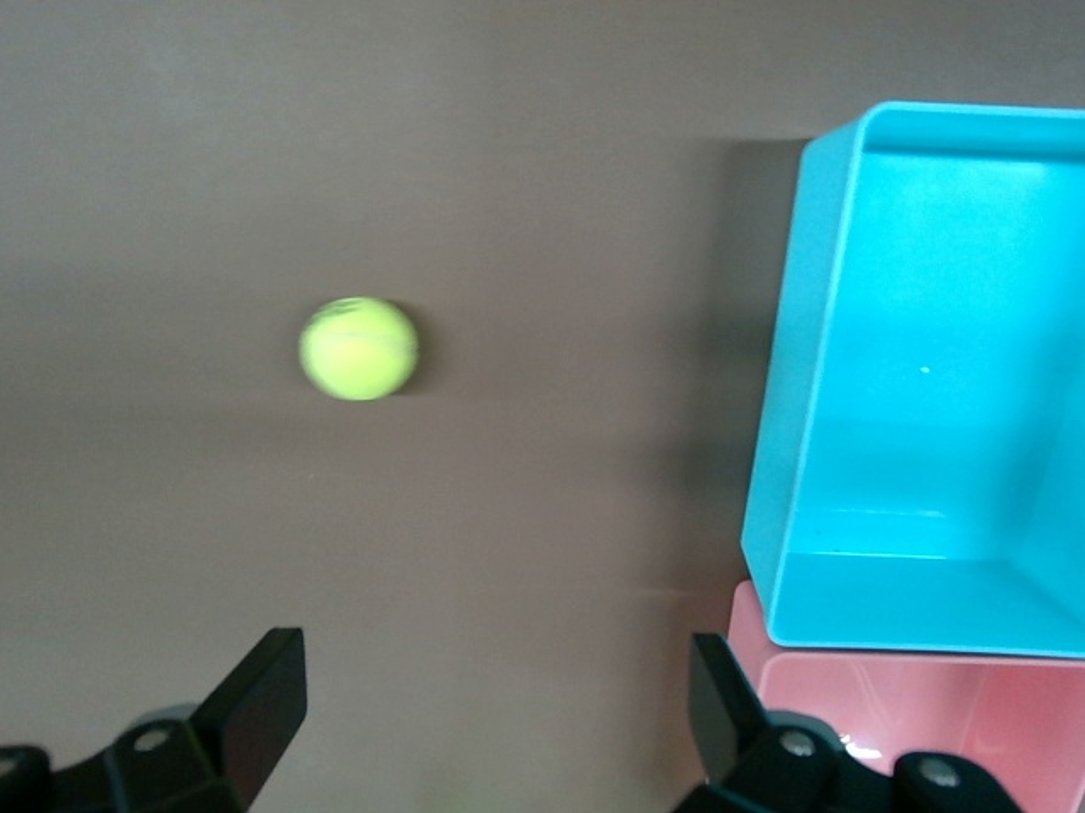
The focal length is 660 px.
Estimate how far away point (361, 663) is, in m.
0.537
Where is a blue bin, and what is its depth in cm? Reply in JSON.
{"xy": [797, 388], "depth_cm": 38.9}
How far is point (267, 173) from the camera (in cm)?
41.4
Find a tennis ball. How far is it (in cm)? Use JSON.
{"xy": [356, 348], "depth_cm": 40.8}
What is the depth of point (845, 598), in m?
0.460
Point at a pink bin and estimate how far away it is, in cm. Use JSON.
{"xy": [882, 718], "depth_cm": 56.0}
